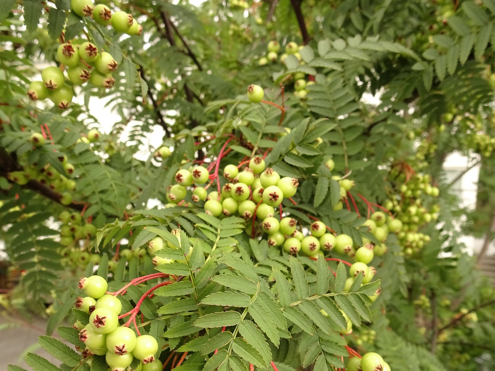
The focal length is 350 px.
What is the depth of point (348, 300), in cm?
13.4
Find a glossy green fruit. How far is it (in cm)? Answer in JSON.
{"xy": [121, 341], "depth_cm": 10.9}
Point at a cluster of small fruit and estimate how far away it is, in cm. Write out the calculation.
Pixel: (412, 208)
Edge pixels: (410, 173), (413, 251)
Size in the image = sqrt((413 - 410)**2 + (251 - 173)**2) = 78 px
Real size ~ 6.4 cm
Distance = focal length * real size / size in the image = 350 * 6.4 / 78 = 28.7 cm
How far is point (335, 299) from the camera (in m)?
0.135
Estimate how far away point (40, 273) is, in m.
0.215
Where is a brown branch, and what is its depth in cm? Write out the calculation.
Pixel: (155, 105)
Edge pixels: (139, 65), (168, 137)
Size in the image = sqrt((168 - 139)**2 + (137 - 65)**2) = 78 px
Real size ~ 7.1 cm
Distance = focal length * real size / size in the image = 350 * 7.1 / 78 = 31.9 cm
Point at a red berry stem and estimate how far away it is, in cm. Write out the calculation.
Pixel: (138, 282)
Edge pixels: (105, 293), (168, 274)
Size in the image = sqrt((168 - 105)**2 + (293 - 274)**2) = 66 px
Real size ~ 2.4 cm
Distance = focal length * real size / size in the image = 350 * 2.4 / 66 = 12.7 cm
